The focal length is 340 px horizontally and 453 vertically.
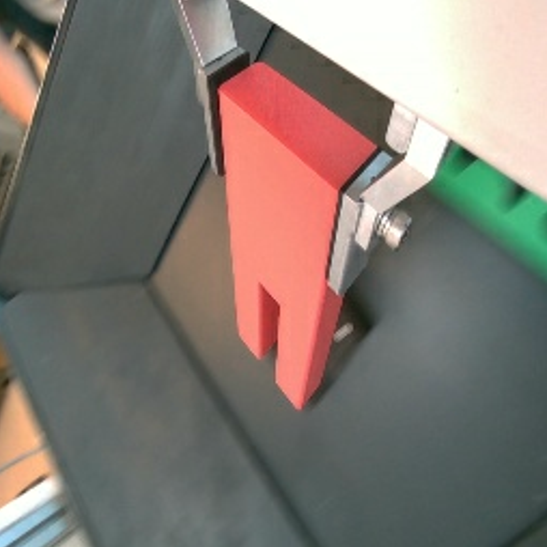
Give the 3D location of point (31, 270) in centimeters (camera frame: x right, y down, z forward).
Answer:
(-38.0, -0.4, 51.4)

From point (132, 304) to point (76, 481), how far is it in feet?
0.655

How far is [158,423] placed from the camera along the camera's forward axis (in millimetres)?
474

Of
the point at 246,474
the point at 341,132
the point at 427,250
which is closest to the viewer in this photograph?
the point at 341,132

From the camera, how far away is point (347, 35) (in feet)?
0.254

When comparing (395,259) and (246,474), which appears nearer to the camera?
(395,259)

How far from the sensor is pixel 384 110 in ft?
1.255

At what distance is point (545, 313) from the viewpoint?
0.326 m

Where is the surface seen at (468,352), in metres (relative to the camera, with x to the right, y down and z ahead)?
(0.206, 0.062, 0.356)

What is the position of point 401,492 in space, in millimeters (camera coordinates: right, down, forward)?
(149, 192, 392)

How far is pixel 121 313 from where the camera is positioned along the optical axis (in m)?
0.530

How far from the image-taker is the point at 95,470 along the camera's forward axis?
444 mm

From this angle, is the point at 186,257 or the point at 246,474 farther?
the point at 186,257

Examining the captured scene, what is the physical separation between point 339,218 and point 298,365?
0.097 metres

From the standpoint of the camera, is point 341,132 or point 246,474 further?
point 246,474

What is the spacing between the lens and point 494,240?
1.120 feet

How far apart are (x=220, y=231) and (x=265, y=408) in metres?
0.199

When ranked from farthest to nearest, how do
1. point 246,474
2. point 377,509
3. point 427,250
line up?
point 246,474 > point 377,509 > point 427,250

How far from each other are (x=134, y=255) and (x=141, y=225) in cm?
4.3

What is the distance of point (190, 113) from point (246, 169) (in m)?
0.355

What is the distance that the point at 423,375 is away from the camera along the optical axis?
0.376 m

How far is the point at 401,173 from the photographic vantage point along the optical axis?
9.5 centimetres

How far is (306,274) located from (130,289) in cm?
47.5
